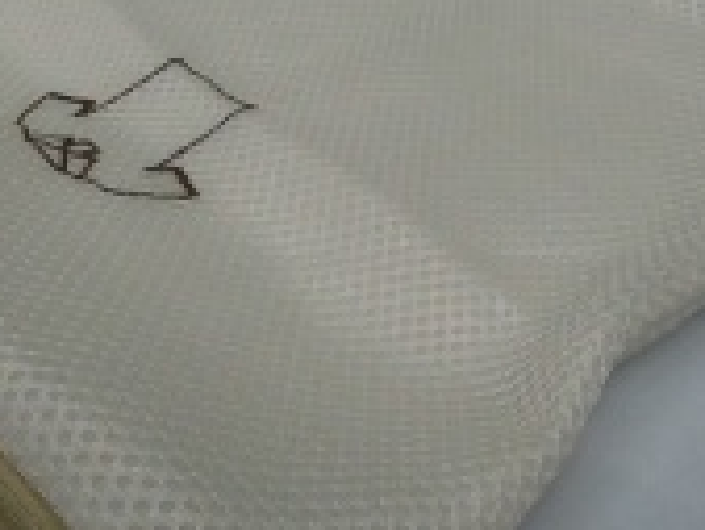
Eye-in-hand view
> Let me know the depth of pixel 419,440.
It's about 182 mm away.
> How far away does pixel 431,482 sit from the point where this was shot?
I'd estimate 171 mm.
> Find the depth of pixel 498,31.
Close to 292 mm.
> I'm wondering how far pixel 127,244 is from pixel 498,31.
Just about 145 mm.
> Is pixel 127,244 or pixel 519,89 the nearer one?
Pixel 127,244 is closest.
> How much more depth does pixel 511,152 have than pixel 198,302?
Pixel 511,152 sits 47 mm further back.
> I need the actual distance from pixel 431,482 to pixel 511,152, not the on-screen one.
The distance is about 110 mm.
